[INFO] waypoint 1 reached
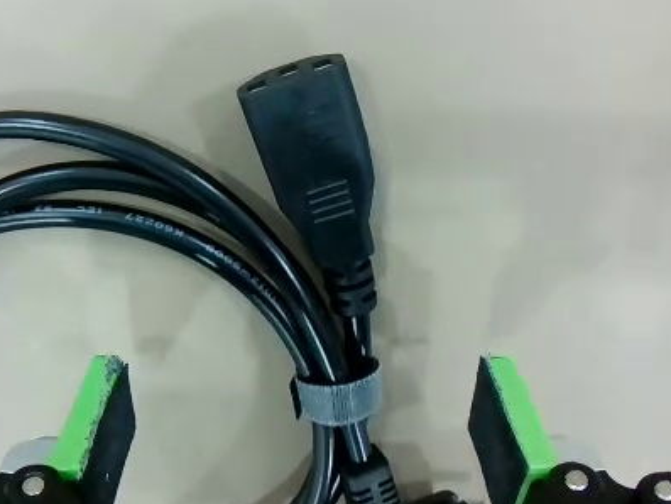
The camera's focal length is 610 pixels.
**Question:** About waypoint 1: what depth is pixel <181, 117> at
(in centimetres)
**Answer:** Approximately 13.3cm.

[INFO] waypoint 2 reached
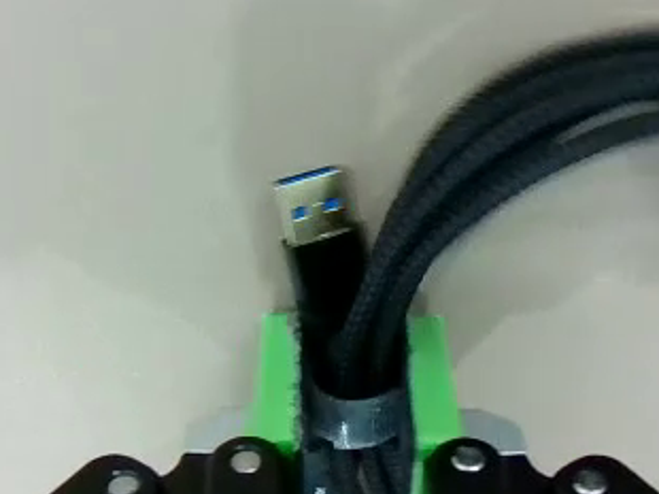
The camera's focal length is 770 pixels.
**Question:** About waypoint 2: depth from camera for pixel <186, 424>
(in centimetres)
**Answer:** Approximately 16.9cm.

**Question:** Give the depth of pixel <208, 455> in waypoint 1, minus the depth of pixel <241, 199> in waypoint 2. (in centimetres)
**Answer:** 2.7cm.

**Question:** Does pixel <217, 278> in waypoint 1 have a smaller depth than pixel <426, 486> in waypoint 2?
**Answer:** No.

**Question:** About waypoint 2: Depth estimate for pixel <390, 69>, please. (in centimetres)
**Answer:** Approximately 13.5cm.

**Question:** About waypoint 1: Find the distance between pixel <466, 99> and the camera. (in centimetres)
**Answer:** Approximately 13.8cm.

